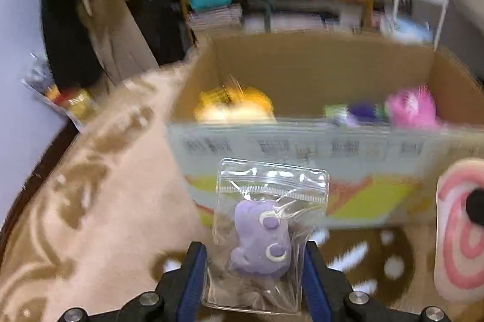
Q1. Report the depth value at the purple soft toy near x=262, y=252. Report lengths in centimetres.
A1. about 11.5 cm

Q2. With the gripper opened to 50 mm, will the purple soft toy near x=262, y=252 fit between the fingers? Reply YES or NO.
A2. YES

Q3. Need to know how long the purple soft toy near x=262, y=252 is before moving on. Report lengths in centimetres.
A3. about 3.5 cm

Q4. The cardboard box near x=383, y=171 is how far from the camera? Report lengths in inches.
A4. about 5.9 in

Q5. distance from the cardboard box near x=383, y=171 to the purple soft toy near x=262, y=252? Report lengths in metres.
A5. about 0.092 m

